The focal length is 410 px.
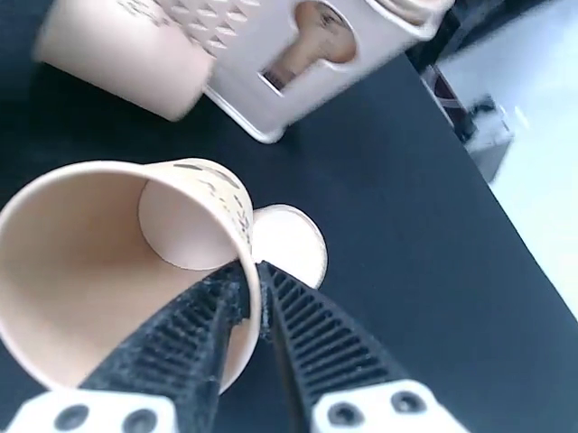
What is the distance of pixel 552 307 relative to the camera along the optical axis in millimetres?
544

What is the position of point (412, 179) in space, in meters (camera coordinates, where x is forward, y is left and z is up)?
(0.441, -0.138, 0.033)

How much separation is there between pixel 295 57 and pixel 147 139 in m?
0.117

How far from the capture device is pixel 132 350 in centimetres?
9.2

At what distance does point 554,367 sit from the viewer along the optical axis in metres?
0.517

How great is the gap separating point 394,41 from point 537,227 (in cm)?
79.1

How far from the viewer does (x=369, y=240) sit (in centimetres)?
38.7

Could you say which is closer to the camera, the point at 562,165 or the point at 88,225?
the point at 88,225

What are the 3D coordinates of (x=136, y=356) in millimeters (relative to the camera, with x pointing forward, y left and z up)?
(90, 32, -32)

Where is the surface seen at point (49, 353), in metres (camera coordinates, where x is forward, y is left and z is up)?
(0.132, 0.075, -0.046)

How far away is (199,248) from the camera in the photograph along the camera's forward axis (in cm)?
20.2

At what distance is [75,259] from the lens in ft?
0.512

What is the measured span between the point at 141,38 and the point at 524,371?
0.522m

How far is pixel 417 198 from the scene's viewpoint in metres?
0.438

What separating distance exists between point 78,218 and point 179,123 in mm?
168

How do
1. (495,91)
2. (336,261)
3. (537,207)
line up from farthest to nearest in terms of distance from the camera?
1. (495,91)
2. (537,207)
3. (336,261)

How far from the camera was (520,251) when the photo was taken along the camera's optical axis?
0.528 m

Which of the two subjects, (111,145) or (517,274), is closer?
(111,145)

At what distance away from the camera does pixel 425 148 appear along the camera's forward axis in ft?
1.532

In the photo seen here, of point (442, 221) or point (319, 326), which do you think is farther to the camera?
point (442, 221)

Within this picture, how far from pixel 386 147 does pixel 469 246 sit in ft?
0.509

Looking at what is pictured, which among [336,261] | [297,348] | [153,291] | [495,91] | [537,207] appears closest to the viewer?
[297,348]

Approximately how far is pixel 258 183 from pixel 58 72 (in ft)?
0.515
